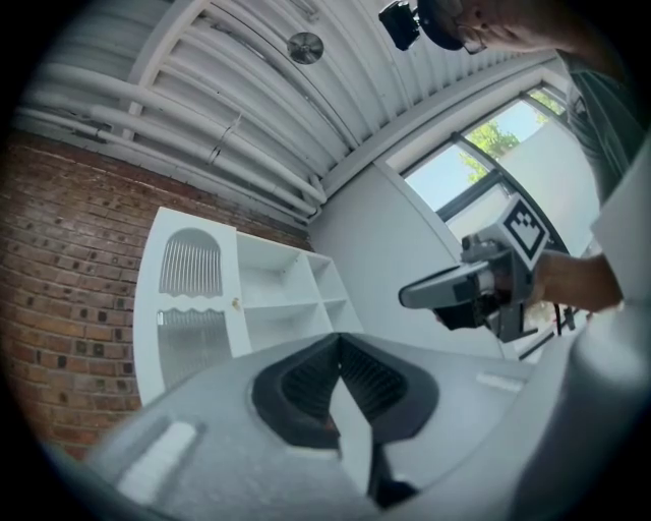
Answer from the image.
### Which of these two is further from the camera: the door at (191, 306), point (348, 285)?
point (348, 285)

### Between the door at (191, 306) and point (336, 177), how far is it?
around 1.57 metres

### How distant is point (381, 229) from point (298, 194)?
around 0.95 metres

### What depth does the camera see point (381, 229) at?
around 1.25 metres

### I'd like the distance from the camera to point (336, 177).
around 1.47 metres

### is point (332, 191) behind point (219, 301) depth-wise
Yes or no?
yes

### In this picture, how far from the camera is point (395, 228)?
around 1.18 metres

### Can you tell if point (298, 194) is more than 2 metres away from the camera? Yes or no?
no

